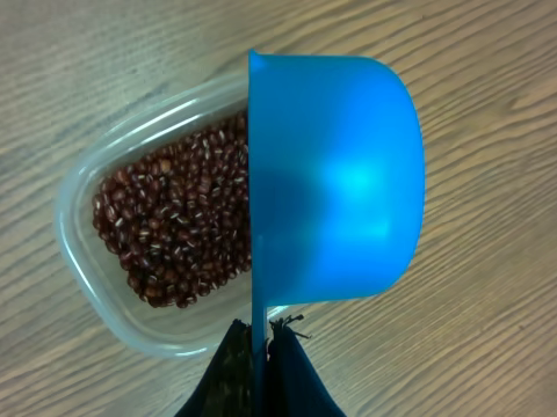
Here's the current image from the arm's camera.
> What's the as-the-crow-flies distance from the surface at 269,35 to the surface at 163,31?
2.7 inches
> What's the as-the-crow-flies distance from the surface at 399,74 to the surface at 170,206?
7.6 inches
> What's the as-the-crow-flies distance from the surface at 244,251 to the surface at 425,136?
6.7 inches
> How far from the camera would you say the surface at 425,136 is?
11.4 inches
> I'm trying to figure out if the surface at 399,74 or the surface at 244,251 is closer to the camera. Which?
the surface at 244,251
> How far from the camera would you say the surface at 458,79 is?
11.5 inches
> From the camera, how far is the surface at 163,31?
9.1 inches
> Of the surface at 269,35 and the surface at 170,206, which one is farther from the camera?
the surface at 269,35
